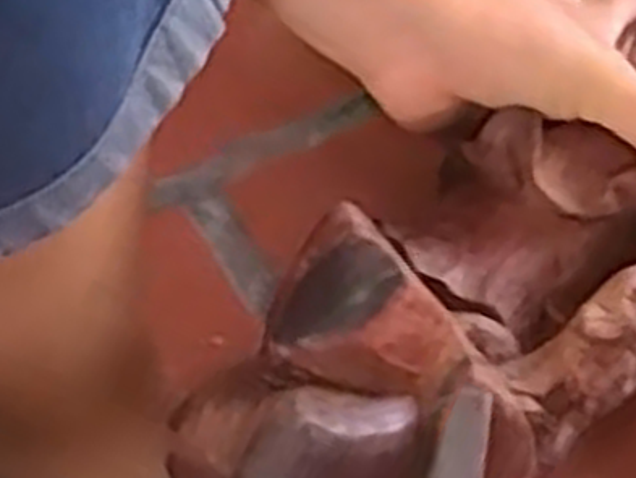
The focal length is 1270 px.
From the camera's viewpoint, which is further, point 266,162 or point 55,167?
point 266,162

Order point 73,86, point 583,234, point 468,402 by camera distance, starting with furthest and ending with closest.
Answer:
point 583,234 > point 468,402 > point 73,86

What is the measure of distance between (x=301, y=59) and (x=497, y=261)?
0.898 feet

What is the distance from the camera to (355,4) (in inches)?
15.02

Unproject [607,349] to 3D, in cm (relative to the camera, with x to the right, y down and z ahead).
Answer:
(8.9, 3.4, 38.2)

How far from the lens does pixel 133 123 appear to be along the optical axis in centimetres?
33.1

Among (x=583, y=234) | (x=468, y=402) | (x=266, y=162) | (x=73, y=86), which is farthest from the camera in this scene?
(x=266, y=162)

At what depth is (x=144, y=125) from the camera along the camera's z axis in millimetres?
336

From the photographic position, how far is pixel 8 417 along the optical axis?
0.43m

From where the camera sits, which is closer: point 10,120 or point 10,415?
point 10,120

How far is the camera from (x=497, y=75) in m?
0.39

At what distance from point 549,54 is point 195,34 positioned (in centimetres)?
11.1

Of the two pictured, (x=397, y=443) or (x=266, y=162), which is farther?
(x=266, y=162)

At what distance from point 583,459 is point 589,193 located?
18.4 cm

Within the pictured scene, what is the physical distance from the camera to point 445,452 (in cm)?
34.8

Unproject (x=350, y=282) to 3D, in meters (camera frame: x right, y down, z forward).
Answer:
(0.009, 0.012, 0.351)

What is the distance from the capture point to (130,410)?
440 millimetres

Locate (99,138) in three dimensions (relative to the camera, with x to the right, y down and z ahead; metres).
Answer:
(-0.053, -0.024, 0.319)

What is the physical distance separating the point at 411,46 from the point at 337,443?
12.3 cm

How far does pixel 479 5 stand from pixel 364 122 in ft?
0.93

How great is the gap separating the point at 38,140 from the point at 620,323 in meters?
0.18

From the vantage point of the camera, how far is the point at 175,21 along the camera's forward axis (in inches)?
13.13

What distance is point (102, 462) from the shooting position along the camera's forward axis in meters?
0.45
